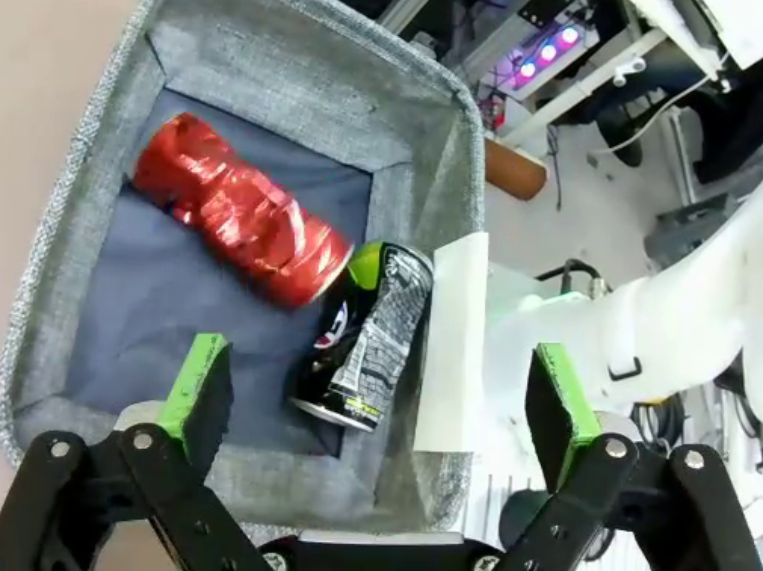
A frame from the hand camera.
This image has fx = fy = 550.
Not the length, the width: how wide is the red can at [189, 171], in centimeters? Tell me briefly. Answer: Edge to edge, the red can at [189, 171] spans 4.7 centimeters.
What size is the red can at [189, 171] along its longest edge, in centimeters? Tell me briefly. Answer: Judging from the image, the red can at [189, 171] is about 12.4 centimeters long.
